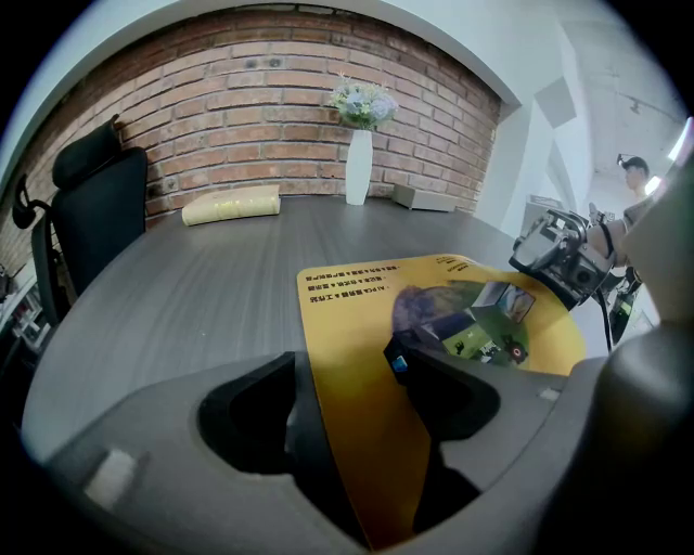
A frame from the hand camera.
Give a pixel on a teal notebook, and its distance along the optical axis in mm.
No teal notebook in view
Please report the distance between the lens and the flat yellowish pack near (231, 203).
297 mm
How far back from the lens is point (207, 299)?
137 mm
